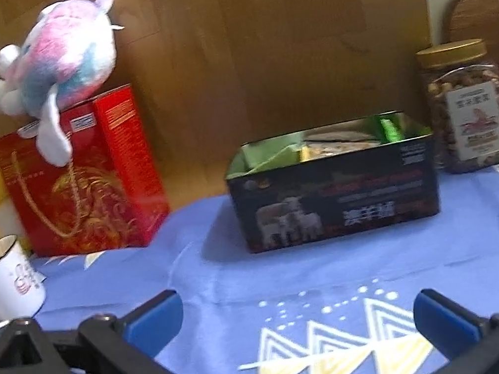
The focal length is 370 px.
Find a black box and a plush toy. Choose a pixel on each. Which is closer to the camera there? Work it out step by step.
Black box: pixel (292, 196), depth ≈ 35.6 cm
Plush toy: pixel (64, 62), depth ≈ 32.3 cm
Depths: 32.3 < 35.6
Closer: plush toy
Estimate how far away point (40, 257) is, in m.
0.464
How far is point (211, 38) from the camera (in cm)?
45.3
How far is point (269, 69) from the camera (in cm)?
47.6
